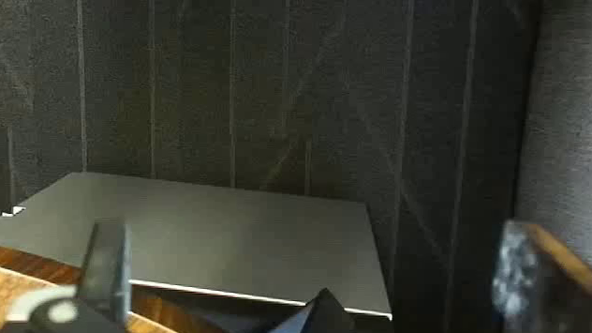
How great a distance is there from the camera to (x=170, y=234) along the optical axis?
0.923 metres

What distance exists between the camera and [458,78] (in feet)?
3.974

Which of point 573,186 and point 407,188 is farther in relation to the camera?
point 407,188

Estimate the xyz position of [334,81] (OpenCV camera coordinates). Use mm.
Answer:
(64, -149, 1232)

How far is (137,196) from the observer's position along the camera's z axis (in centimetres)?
110.2

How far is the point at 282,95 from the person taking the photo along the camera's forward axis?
1245 millimetres

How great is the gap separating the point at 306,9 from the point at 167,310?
100.6cm

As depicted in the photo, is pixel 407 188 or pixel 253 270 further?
pixel 407 188

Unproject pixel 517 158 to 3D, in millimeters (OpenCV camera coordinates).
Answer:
(361, -12, 1223)

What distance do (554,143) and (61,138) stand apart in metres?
0.863

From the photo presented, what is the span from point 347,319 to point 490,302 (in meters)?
0.708

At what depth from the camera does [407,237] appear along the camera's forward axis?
1.269 meters

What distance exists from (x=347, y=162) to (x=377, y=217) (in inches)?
4.37

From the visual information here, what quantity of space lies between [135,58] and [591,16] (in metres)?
0.740

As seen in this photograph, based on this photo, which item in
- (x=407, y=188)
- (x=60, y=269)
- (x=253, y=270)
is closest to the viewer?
(x=60, y=269)

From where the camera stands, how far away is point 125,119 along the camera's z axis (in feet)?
4.219

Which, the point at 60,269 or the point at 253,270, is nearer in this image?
the point at 60,269

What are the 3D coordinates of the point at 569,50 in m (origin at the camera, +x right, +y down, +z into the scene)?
(0.351, -0.152, 0.976)

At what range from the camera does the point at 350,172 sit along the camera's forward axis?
4.116 feet

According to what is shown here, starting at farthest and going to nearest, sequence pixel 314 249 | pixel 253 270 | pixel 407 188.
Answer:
pixel 407 188 → pixel 314 249 → pixel 253 270

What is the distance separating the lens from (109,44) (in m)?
1.264

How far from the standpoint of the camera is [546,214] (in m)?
1.001

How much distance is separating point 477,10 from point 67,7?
72.8cm
